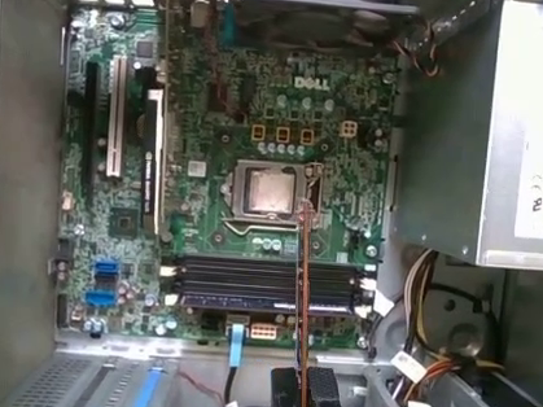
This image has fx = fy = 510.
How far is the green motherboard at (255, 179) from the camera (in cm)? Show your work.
Physical size ≈ 24.3 cm
Endpoints: (63, 166), (385, 189)
Size in pixels = sqrt((385 - 63)^2 + (189 - 166)^2) = 323 px
Distance from the camera = focal length * physical size / size in pixels = 510 * 24.3 / 323 = 38.4 cm
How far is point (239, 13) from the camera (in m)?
0.265
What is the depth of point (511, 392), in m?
0.338
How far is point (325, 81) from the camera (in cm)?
38.4
